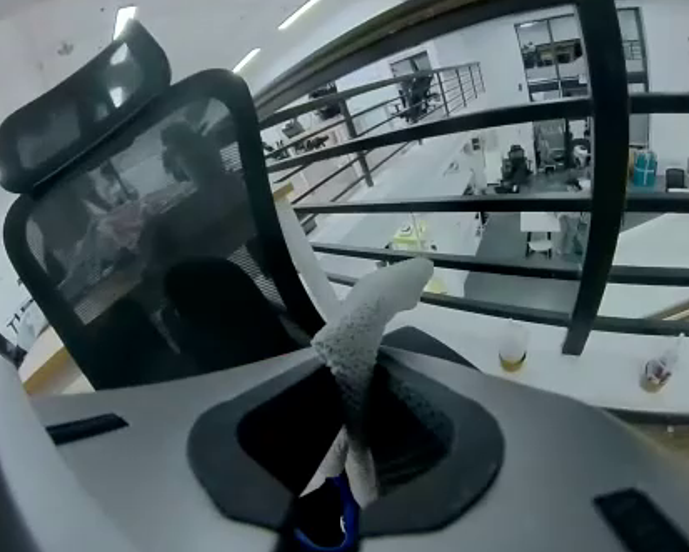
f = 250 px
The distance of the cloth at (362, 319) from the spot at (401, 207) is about 56 centimeters.
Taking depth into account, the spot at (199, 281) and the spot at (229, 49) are 515 centimeters apart.
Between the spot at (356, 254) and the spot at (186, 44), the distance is 446 centimeters.
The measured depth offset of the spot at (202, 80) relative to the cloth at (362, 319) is 16 centimeters.
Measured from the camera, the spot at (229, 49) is 314 centimeters away.
